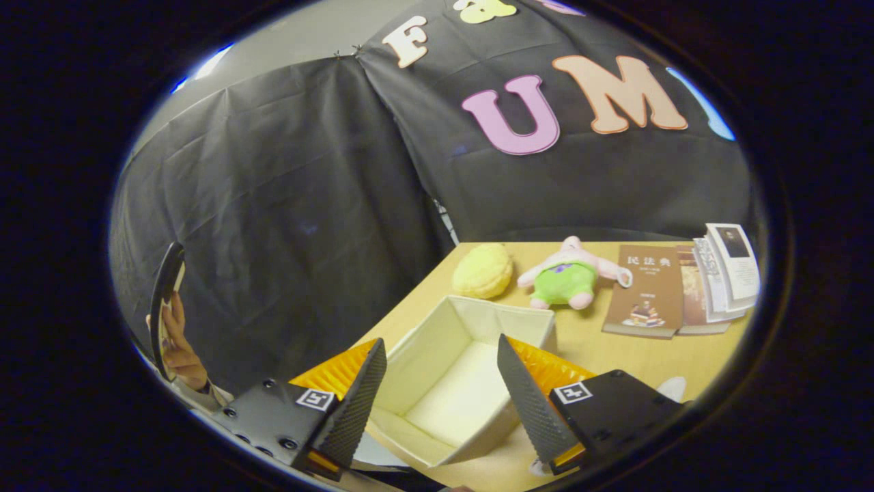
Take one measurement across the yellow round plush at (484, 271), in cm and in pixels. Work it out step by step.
Physical size ~ 15.5 cm
Opposite edges: (453, 271), (514, 271)
Size in pixels = 514 - 453 = 61 px
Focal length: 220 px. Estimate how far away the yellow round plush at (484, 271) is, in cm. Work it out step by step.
Depth = focal length * physical size / size in pixels = 220 * 15.5 / 61 = 55.9 cm
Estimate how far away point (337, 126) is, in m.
0.669
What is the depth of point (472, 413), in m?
0.291
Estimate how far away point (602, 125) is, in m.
0.411
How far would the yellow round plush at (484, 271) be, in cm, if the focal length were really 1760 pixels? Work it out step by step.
Depth = focal length * physical size / size in pixels = 1760 * 15.5 / 61 = 447.2 cm
